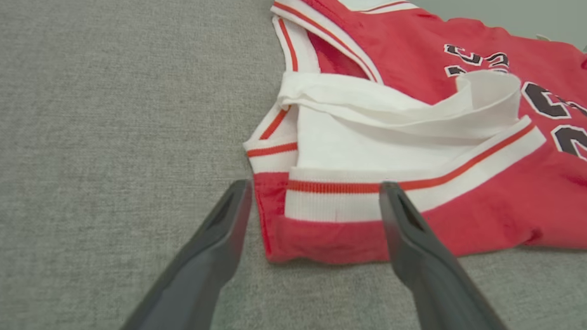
How far from the camera would you say the white shoulder panel near (382,140) is? Tell me briefly.
Answer: Maybe 14.6 cm.
Looking at this photo, is the point at (246,100) farther from the camera than the point at (234,159)?
Answer: Yes
how far away is the point at (214,281) from the camera in this shot
Tell me briefly.
Answer: Maybe 7.7 cm.
What is the distance between the camera and the point at (375,277)? Tell me briefly.
Answer: Close to 12.3 cm.
Checking: how far is the point at (583,102) from my camera right now? Tell me briefly.
Answer: Around 26.1 cm.
From where this photo was taken, how far away is the point at (521,326)? Tell me briefly.
Answer: About 12.3 cm.
Q: distance between the white shoulder panel near (382,140) and the point at (583,102)? Answer in a sentence.
Answer: I'd say 25.1 cm.
